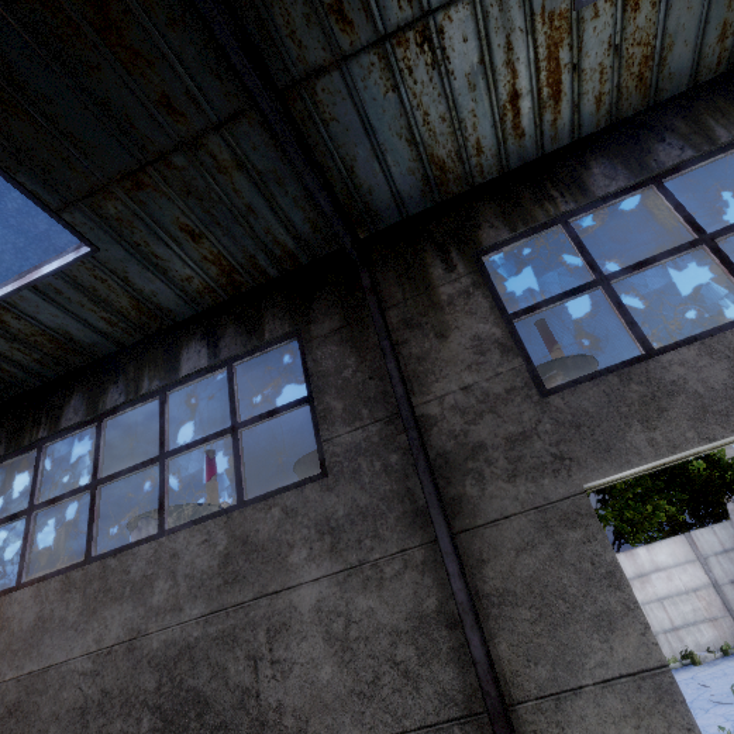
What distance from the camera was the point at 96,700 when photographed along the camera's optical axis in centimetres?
492

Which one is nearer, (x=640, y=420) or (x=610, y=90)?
(x=640, y=420)

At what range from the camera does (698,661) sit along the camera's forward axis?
14.6 metres

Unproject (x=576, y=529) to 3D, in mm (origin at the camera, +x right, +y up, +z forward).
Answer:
(1852, -1421, 3923)

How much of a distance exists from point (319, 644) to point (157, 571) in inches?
86.0

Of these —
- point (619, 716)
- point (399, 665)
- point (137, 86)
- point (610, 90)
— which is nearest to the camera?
point (619, 716)

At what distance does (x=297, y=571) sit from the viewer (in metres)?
4.69

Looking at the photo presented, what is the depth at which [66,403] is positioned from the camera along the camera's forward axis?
23.2 ft

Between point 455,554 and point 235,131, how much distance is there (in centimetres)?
487

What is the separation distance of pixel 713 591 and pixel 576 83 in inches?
746

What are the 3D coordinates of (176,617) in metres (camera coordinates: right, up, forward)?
(-2.02, -2.68, 4.97)

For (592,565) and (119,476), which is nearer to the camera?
(592,565)

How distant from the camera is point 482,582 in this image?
13.2 ft

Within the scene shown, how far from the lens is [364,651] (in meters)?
4.16

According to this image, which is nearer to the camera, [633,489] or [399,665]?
[399,665]

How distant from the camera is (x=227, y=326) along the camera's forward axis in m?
6.53

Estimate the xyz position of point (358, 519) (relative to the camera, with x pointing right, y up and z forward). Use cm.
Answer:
(-8, -156, 468)

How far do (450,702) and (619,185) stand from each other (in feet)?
18.4

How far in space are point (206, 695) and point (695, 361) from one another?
5669 millimetres

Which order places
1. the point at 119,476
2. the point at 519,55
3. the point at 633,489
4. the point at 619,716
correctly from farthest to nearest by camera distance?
the point at 633,489 > the point at 119,476 > the point at 519,55 > the point at 619,716

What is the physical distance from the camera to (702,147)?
4970mm

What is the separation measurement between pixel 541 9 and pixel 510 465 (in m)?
4.61

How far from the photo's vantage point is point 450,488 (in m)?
4.46
